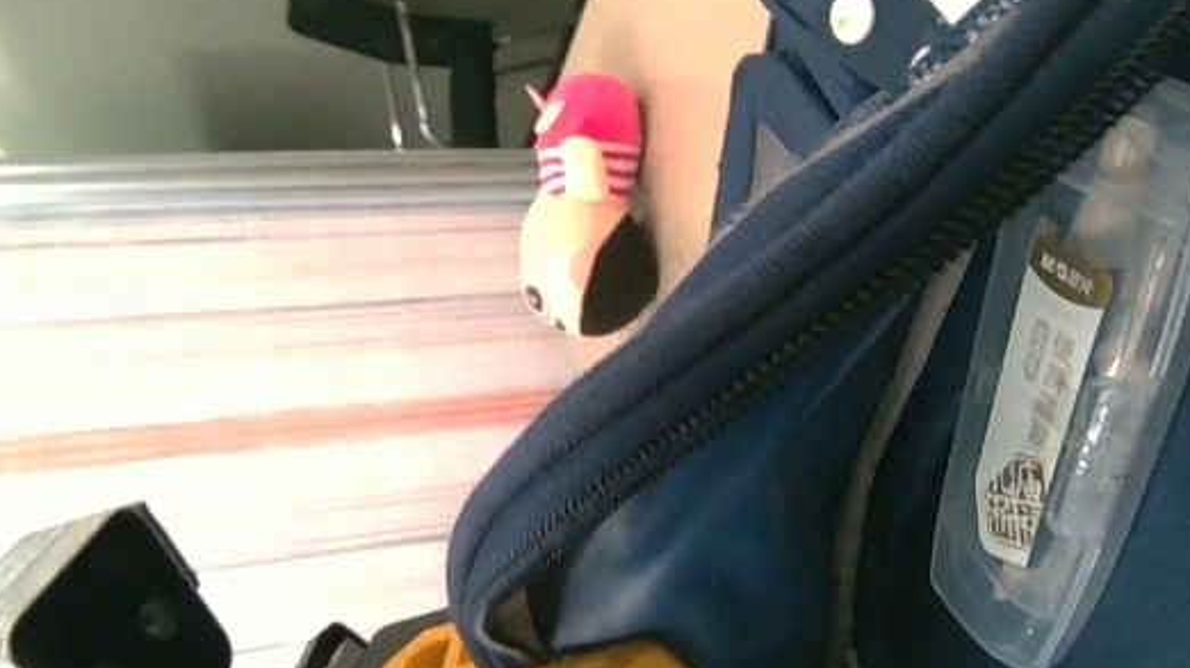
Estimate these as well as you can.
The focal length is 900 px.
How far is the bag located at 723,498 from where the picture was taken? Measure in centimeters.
Its depth is about 15 centimeters.
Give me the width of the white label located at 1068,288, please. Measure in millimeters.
15 millimeters or so.
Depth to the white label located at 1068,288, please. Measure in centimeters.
Its depth is about 17 centimeters.
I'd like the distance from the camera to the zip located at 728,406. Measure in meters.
About 0.12 meters.
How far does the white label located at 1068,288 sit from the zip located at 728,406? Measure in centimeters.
Approximately 9 centimeters.
